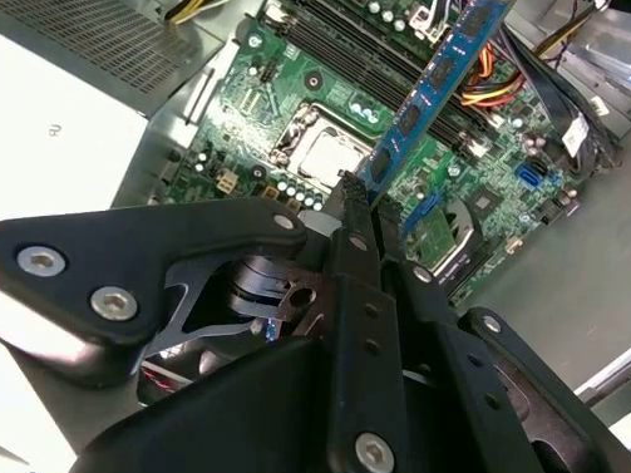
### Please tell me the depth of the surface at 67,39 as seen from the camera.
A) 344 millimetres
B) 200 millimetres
B) 200 millimetres

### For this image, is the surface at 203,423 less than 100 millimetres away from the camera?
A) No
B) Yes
B) Yes

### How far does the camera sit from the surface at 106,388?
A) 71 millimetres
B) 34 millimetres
A) 71 millimetres

